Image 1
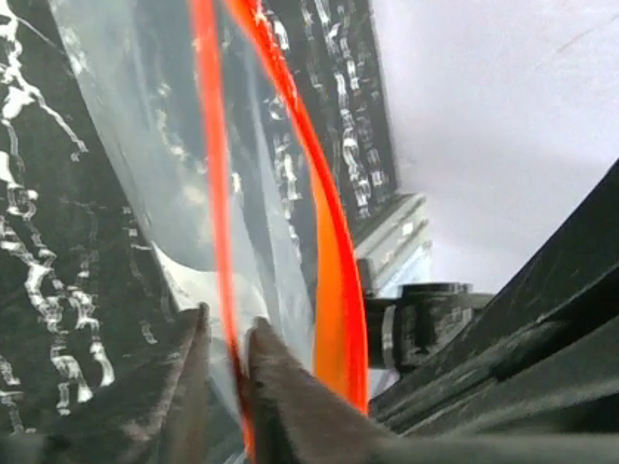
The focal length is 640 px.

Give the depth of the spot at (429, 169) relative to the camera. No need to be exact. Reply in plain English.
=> Looks like 0.78m.
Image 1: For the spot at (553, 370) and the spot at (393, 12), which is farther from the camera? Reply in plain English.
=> The more distant is the spot at (393, 12).
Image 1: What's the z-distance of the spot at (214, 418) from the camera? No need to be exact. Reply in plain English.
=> Roughly 0.43m from the viewpoint.
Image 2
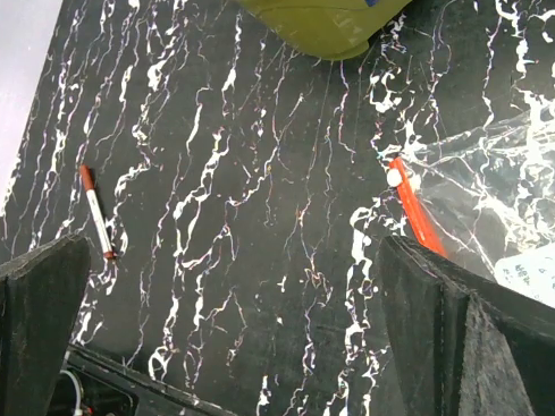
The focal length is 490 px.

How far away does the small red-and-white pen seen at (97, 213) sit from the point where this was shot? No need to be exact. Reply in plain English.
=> Approximately 0.62m.
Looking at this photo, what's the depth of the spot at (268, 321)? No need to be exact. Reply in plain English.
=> I'd estimate 0.48m.
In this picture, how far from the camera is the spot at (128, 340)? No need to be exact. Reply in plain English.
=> The spot at (128, 340) sits about 0.56m away.
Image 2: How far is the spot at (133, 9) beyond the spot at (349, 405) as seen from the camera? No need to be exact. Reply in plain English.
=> I'd say 0.25m.
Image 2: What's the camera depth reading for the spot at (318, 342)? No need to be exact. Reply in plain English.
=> About 0.45m from the camera.
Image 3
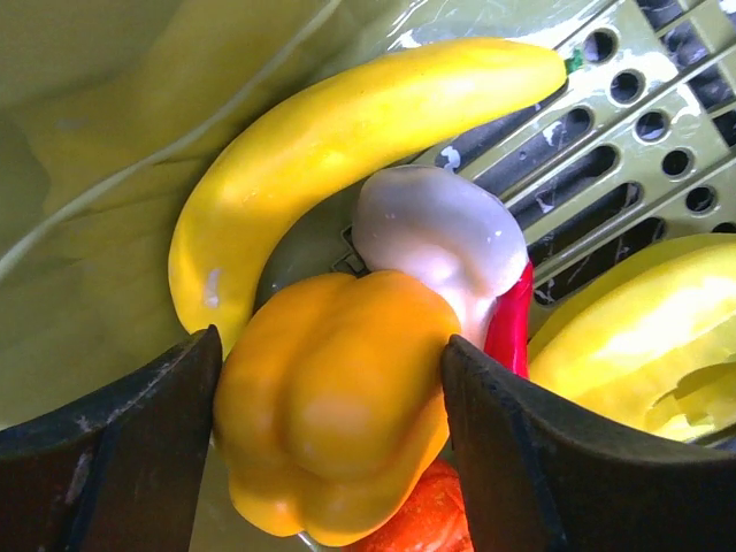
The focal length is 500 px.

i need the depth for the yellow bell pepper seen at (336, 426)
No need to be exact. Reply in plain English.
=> I'd estimate 0.11m.
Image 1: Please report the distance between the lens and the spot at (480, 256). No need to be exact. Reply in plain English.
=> It's roughly 0.80m from the lens.
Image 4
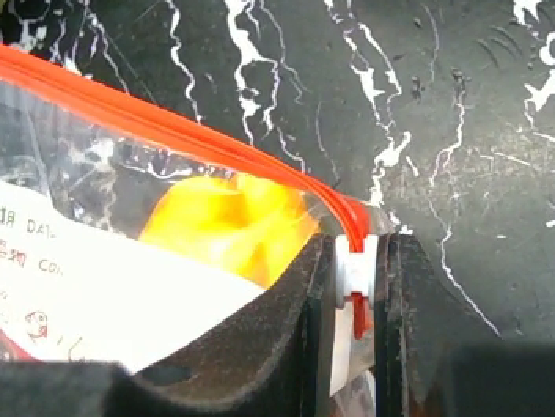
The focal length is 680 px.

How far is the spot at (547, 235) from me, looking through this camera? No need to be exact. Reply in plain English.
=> Depth: 0.31m.
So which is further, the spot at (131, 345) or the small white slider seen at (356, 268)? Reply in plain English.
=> I'd go with the spot at (131, 345).
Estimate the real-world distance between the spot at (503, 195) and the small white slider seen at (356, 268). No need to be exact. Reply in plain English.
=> 0.20m or so.
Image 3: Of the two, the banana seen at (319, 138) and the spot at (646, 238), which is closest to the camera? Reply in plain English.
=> The banana seen at (319, 138), by the look of it.
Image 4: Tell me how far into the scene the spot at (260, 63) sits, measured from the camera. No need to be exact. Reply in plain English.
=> Maybe 0.37m.
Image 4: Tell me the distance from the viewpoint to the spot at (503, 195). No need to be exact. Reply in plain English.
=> Roughly 0.32m.
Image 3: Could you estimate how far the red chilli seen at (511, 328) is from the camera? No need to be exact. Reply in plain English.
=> Roughly 0.16m.
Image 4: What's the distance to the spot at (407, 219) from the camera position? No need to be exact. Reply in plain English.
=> Estimated at 0.33m.
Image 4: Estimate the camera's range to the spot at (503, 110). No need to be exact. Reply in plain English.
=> The depth is 0.32m.
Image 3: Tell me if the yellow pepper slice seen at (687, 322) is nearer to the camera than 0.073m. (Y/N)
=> N
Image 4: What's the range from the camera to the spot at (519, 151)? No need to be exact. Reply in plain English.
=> 0.32m or so.
